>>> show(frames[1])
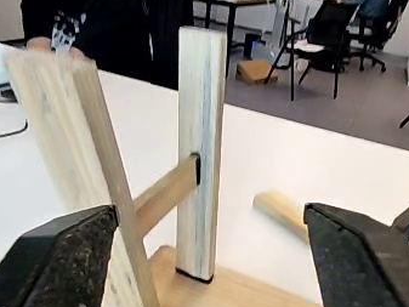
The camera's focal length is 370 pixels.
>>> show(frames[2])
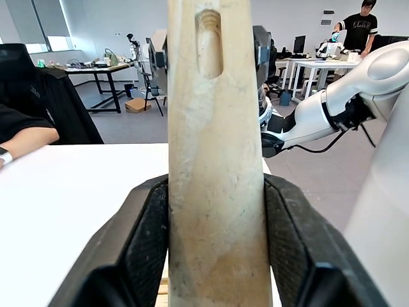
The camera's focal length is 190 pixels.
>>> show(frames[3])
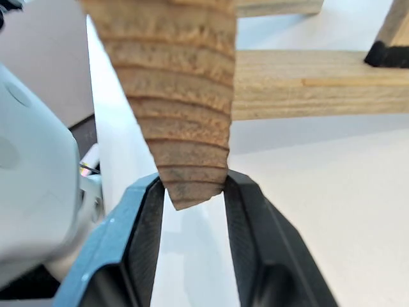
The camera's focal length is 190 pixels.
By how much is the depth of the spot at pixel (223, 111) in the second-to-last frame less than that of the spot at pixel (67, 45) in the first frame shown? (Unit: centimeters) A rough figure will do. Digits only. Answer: 108
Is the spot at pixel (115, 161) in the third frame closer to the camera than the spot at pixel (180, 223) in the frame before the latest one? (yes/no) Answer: no
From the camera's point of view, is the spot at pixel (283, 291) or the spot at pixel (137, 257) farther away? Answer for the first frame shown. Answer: spot at pixel (283, 291)
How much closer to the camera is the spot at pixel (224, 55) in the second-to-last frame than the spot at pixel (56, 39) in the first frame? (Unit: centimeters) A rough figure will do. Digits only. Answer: 109
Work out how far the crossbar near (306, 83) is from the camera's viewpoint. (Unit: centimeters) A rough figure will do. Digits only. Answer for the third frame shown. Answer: 11
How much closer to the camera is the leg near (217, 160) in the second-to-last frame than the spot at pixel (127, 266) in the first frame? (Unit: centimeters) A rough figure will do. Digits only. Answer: 14
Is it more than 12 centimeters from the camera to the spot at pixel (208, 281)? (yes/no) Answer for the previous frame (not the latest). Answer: no
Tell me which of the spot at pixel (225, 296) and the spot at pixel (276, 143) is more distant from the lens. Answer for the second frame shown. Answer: spot at pixel (276, 143)
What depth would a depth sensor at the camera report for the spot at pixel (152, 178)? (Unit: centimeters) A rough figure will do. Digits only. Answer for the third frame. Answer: 9
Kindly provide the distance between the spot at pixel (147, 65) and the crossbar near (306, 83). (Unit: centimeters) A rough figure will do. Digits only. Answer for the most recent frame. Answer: 9
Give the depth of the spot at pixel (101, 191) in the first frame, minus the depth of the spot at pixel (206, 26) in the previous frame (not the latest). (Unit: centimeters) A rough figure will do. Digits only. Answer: 9
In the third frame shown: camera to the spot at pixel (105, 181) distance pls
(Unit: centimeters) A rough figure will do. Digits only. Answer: 23
